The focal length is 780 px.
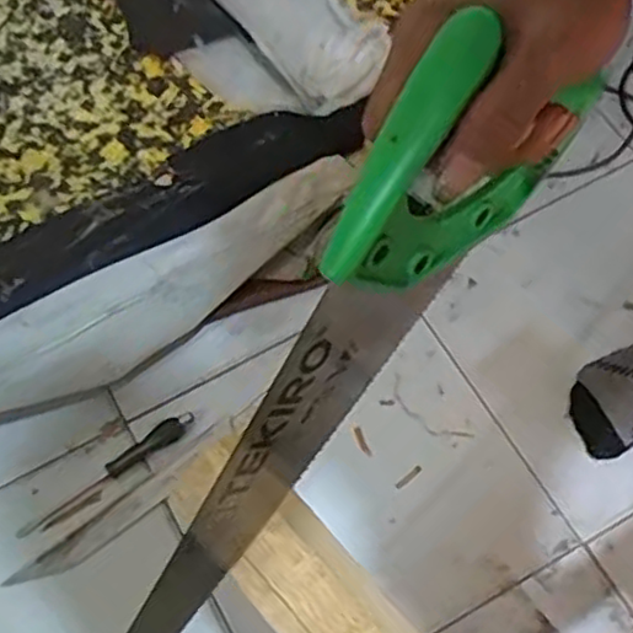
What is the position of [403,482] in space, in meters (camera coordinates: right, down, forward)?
(0.102, 0.195, 0.902)

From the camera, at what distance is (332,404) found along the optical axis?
1.401ft

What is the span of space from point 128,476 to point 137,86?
0.479 metres

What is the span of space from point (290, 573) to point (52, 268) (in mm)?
548

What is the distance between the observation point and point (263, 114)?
3.138ft

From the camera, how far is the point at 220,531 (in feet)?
1.391

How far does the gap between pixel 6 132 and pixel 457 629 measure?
2.601ft

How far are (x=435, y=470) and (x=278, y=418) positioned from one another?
0.565 metres

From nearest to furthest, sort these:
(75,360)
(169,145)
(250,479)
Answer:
(250,479) → (75,360) → (169,145)

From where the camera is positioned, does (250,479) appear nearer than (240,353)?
Yes

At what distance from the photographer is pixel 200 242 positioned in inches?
35.42

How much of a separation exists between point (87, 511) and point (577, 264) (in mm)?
682

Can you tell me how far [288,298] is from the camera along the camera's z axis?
99.0cm

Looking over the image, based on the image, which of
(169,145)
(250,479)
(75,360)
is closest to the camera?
(250,479)

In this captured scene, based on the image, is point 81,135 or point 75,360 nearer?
point 75,360

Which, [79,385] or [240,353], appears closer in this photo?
[79,385]

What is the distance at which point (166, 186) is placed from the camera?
36.41 inches

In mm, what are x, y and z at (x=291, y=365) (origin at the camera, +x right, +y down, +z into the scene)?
(-12, 24, 378)

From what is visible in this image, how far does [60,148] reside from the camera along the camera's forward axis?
3.122 ft

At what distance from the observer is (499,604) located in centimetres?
84.3

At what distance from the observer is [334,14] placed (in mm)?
981

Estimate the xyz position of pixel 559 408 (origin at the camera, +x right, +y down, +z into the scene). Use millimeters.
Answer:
(307, 117, 984)

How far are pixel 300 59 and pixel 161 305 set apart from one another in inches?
13.07
